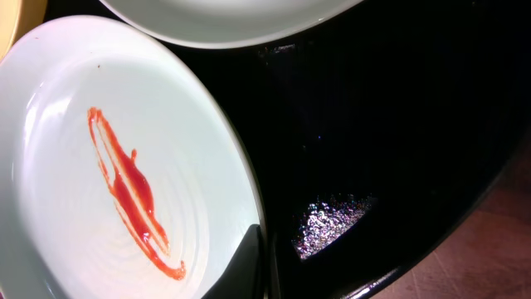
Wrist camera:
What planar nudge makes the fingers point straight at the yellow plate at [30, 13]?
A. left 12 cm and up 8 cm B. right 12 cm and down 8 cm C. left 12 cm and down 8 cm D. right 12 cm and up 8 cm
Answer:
A.
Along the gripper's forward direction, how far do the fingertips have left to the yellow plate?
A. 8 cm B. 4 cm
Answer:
A.
